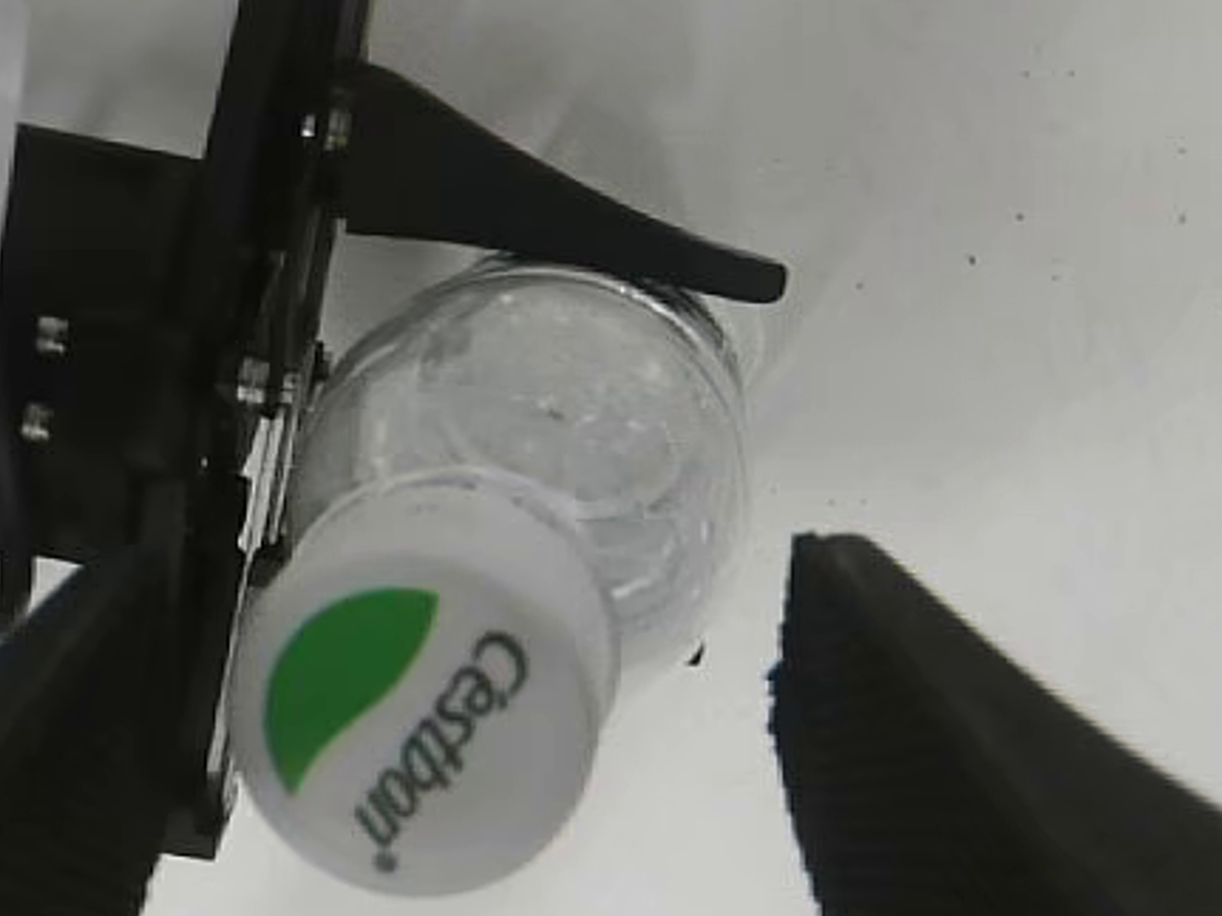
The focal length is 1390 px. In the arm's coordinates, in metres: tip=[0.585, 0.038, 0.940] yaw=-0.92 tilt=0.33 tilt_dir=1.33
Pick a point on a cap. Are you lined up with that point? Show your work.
Cap: pixel (418, 696)
Spot straight below the gripper: (478, 648)
Offset right in the image ~ -0.003 m
Offset up in the image ~ -0.001 m
Image right, in the arm's axes = (cos(yaw), sin(yaw)) = (cos(-0.92), sin(-0.92)) = (0.606, -0.796)
Image up, in the arm's axes = (-sin(yaw), cos(yaw)) = (0.796, 0.606)
Move = offset right * image right + offset up * image up = -0.003 * (0.606, -0.796) + (-0.001) * (0.796, 0.606) = (-0.003, 0.002) m
Goal = tip + move = (0.585, 0.038) + (-0.003, 0.002) = (0.582, 0.040) m
Distance to move = sqrt((-0.003)**2 + 0.002**2) = 0.004 m
Lined up (within 0.02 m)? 0.004 < 0.02, so yes
